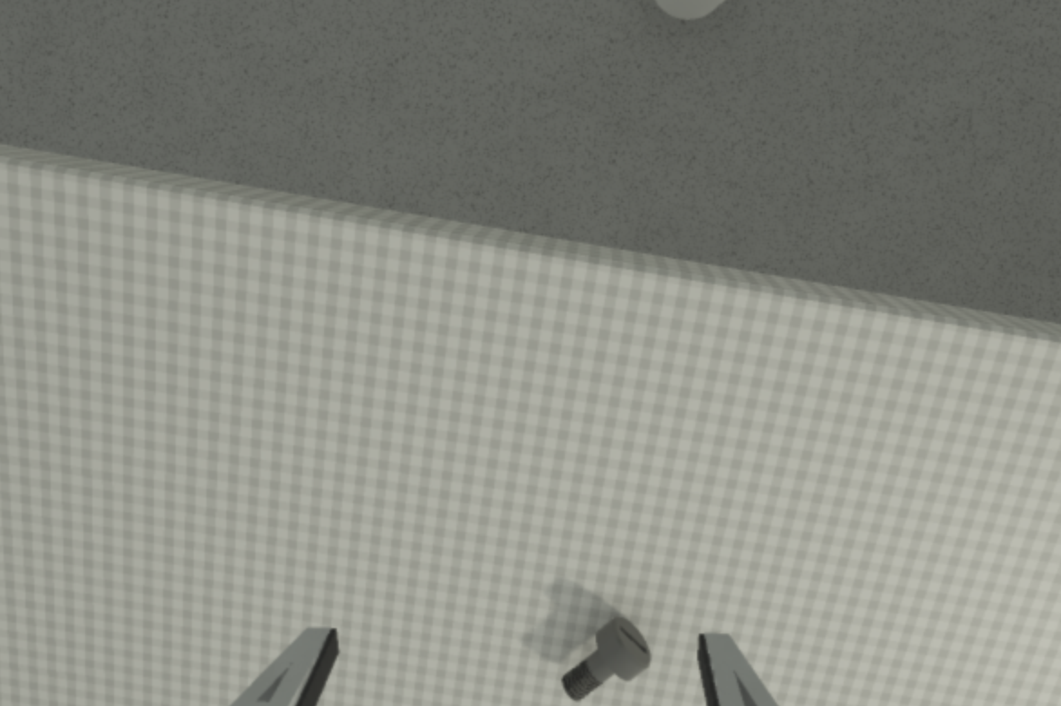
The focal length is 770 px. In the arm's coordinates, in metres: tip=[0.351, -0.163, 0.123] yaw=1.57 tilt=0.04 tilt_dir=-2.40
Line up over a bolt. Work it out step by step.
Bolt: at (611, 658)
Spot straight below the gripper: (564, 346)
Error right in the picture ≈ 0.019 m
Error up in the picture ≈ -0.119 m
Picture right, in the arm's axes = (cos(yaw), sin(yaw)) = (cos(1.57), sin(1.57)) = (0.001, 1.000)
Picture up, in the arm's axes = (-sin(yaw), cos(yaw)) = (-1.000, 0.001)
Move = error right × picture right + error up × picture up = 0.019 × (0.001, 1.000) + (-0.119) × (-1.000, 0.001) = (0.119, 0.019) m
Goal = tip + move = (0.351, -0.163) + (0.119, 0.019) = (0.470, -0.144) m
Length of the move = √(0.119² + 0.019²) = 0.121 m
Lined up before moving (within 0.02 m)? 0.121 ≥ 0.02, so no
